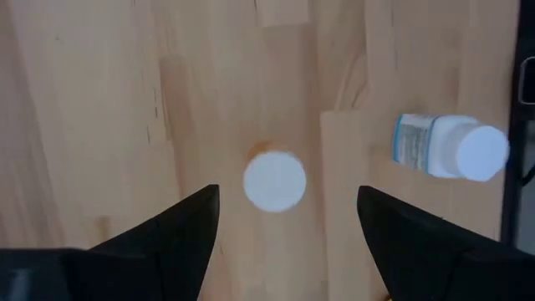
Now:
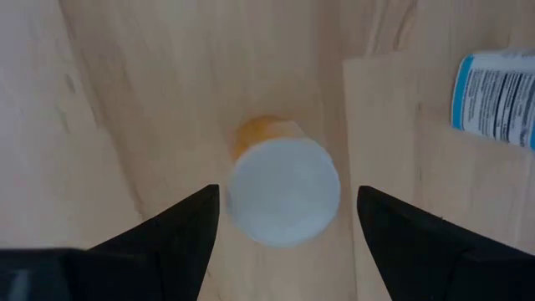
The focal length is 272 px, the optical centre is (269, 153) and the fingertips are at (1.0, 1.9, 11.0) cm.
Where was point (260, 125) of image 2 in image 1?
[263, 145]
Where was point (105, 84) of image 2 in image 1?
[176, 114]
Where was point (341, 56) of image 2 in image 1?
[319, 109]
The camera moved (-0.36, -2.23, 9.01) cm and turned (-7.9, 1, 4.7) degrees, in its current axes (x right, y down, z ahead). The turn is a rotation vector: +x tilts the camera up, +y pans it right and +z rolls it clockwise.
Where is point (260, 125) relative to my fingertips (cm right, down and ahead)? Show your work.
Same point in image 1: (263, 145)
Lens distortion: small, but the parallax is too slight for a reliable depth
Depth: about 14.9 cm
Right of the camera = (x - centre x) * depth / focal length = (260 - 269) * 14.9 / 272 = -0.5 cm
Down from the camera = (y - centre y) * depth / focal length = (125 - 153) * 14.9 / 272 = -1.5 cm
From the fingertips = (right, down, depth) - fingertips = (-0.5, -1.5, 14.9) - (1.0, 1.9, 11.0) = (-1.5, -3.4, 3.9) cm
Would closing now pinch that exact spot? no
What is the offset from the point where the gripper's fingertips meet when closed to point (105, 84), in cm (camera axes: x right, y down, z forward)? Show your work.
Same point in image 1: (176, 114)
Lens distortion: small
Corrected for the turn = (176, 114) rotated by (7.9, -1, -4.7) degrees = (163, 83)
Disparity in x = 163 - 105 = 58 px
Pixels from centre = 163 - 269 = -106 px
Depth = (focal length * move right - pixels from centre * move ahead) / disparity = (272 * (-0.36) - (-106) * 9.01) / 58 = (-97.92 - (-955.06)) / 58 = 857.14 / 58 = 14.8 cm
Right of the camera = (x - centre x) * depth / focal length = (105 - 269) * 14.8 / 272 = -8.9 cm
Down from the camera = (y - centre y) * depth / focal length = (84 - 153) * 14.8 / 272 = -3.8 cm
From the fingertips = (right, down, depth) - fingertips = (-8.9, -3.8, 14.8) - (1.0, 1.9, 11.0) = (-9.9, -5.7, 3.8) cm
Would closing now pinch that exact spot? no
